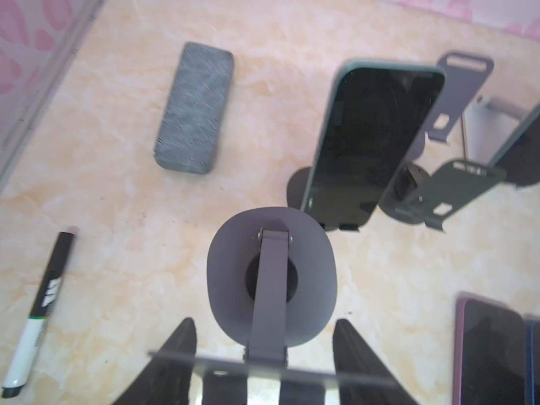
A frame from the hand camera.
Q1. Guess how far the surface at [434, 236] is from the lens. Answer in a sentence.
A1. That's 11.5 inches.

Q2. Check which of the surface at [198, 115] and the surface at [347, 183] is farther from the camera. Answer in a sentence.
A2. The surface at [198, 115] is farther.

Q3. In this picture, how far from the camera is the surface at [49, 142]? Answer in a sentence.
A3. It's about 11.0 inches away.

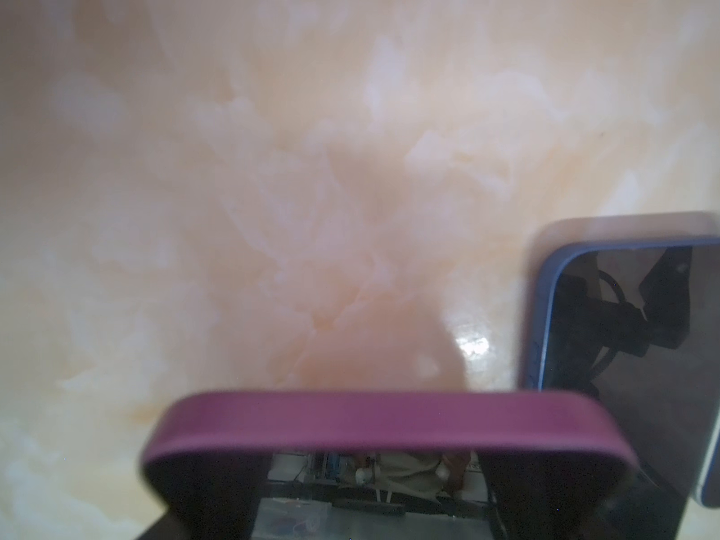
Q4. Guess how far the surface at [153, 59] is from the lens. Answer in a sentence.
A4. That's 3.2 inches.

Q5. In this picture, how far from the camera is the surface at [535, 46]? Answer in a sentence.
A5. It's about 3.2 inches away.

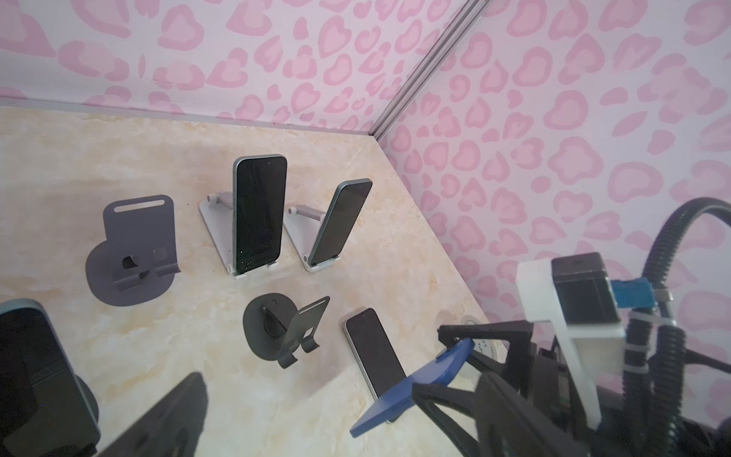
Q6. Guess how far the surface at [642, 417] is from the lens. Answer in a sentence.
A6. That's 6.7 inches.

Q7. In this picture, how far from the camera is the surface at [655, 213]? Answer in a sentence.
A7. It's about 21.8 inches away.

